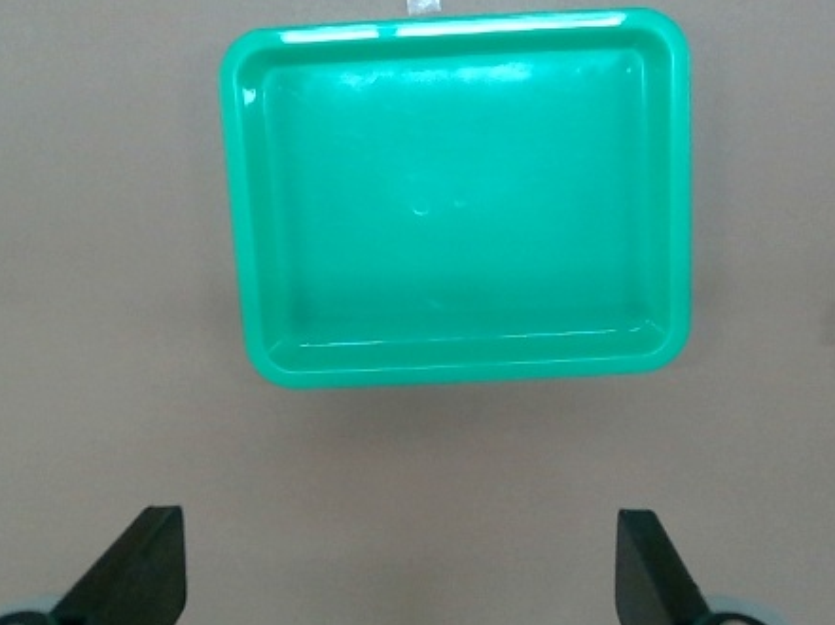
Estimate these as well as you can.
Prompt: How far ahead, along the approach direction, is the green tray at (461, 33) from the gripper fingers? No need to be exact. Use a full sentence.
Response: For the fingertips to be even with the green tray at (461, 33), the arm must advance 14in.

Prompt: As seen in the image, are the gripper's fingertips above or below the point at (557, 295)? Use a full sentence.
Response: The gripper's fingertips appear below the point at (557, 295) in the image.

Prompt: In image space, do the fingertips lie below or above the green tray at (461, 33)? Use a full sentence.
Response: The fingertips appear below the green tray at (461, 33) in the photo.

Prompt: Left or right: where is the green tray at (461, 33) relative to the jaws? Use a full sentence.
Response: The green tray at (461, 33) is positioned to the gripper's right.

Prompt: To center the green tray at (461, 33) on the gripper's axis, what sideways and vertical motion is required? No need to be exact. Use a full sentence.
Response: The in-plane displacement from the gripper axis to the green tray at (461, 33) amounts to 1in to the right and 7in up.

